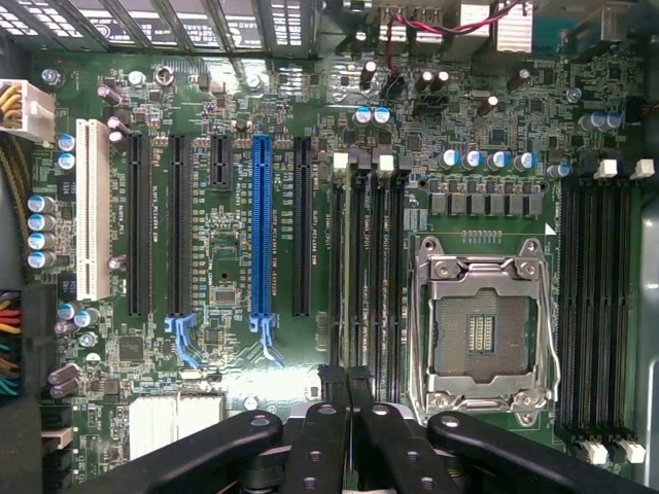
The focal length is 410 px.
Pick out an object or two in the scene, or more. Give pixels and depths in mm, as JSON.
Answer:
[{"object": "empty CPU socket", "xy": [483, 320], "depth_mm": 214}, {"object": "motherboard", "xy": [228, 258], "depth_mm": 208}]

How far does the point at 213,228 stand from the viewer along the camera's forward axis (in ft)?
0.681

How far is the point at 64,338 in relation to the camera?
0.204m

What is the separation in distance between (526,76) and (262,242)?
0.518ft

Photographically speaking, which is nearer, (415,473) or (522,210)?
(415,473)

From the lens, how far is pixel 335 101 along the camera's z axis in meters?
0.210

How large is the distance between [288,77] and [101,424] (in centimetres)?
20.3

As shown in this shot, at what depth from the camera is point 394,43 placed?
20.0cm

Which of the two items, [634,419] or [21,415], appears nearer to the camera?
[21,415]

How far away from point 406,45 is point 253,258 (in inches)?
5.18

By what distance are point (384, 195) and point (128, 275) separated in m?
0.135

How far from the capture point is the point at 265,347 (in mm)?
207

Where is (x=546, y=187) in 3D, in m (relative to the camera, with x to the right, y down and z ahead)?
(0.117, -0.035, 0.217)

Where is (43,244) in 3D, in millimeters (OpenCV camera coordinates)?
(-139, -4, 195)

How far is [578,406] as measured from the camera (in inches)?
8.58

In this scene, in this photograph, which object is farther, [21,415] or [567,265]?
[567,265]

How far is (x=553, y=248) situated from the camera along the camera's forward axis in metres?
0.219

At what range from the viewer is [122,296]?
0.675 feet
